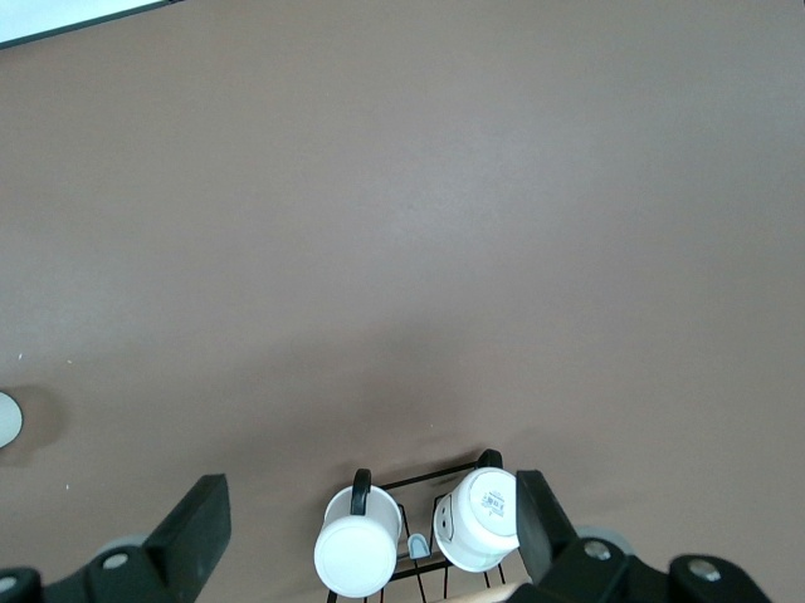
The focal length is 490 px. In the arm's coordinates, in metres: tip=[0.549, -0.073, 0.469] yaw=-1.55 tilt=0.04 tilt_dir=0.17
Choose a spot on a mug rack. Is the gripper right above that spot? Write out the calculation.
Mug rack: pixel (423, 553)
Spot straight below the gripper: (396, 321)
Gap right in the picture ~ 0.027 m
Gap up in the picture ~ -0.249 m
Picture right, in the arm's axes = (cos(yaw), sin(yaw)) = (cos(-1.55), sin(-1.55)) = (0.021, -1.000)
Picture up, in the arm's axes = (-sin(yaw), cos(yaw)) = (1.000, 0.021)
Move = gap right * picture right + gap up * picture up = 0.027 * (0.021, -1.000) + (-0.249) * (1.000, 0.021) = (-0.248, -0.032) m
Goal = tip + move = (0.549, -0.073) + (-0.248, -0.032) = (0.301, -0.105) m
Distance to move = sqrt((-0.248)**2 + (-0.032)**2) = 0.250 m
Lined up (within 0.02 m)? 0.250 >= 0.02, so no
